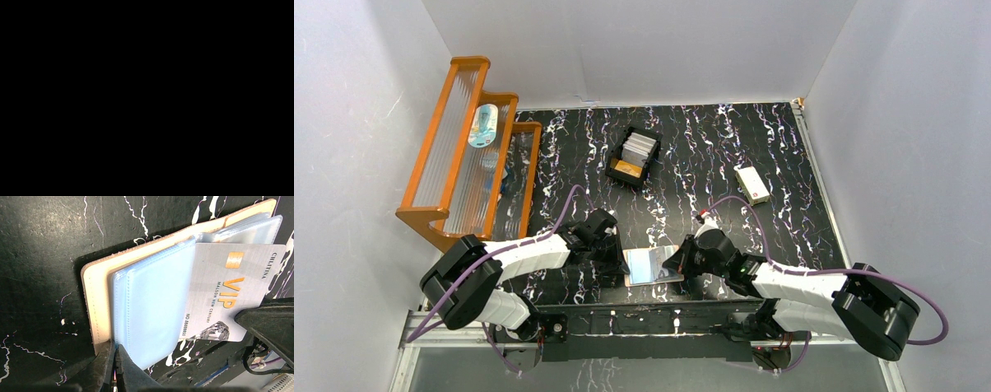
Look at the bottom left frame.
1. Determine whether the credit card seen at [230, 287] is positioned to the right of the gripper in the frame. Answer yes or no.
Yes
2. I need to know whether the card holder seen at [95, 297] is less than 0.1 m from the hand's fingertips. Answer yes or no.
Yes
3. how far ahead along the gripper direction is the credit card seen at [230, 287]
~0.031 m
